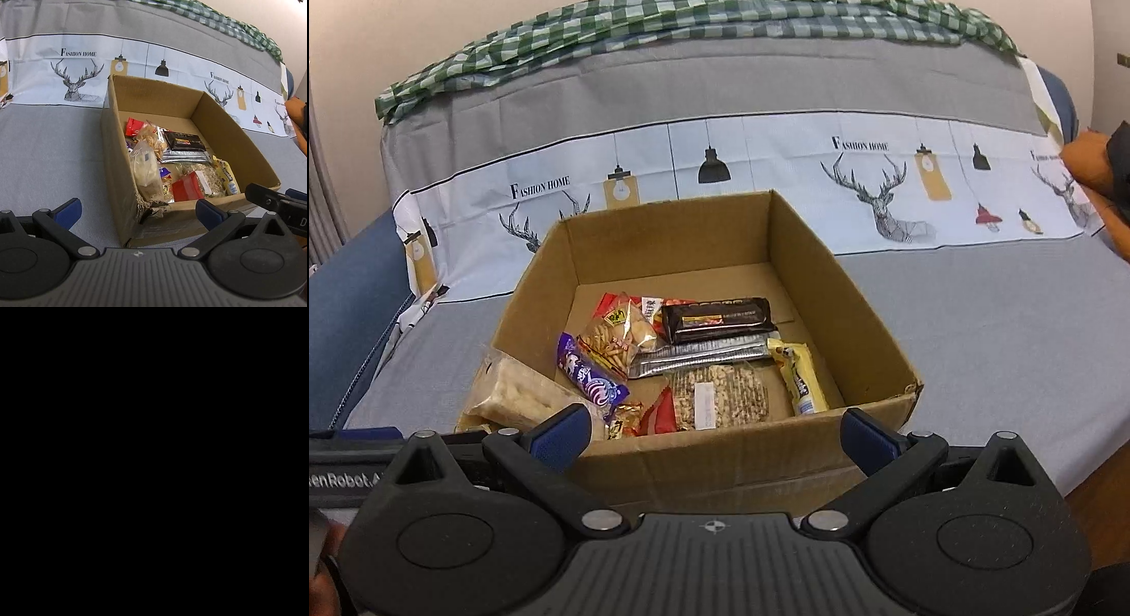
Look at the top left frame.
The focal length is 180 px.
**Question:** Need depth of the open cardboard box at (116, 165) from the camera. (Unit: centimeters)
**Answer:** About 23.6 centimetres.

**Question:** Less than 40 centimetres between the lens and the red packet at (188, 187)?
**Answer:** Yes.

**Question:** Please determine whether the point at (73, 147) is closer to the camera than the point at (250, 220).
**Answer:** No.

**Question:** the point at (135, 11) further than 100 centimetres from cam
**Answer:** No.

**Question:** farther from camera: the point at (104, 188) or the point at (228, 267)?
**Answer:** The point at (104, 188).

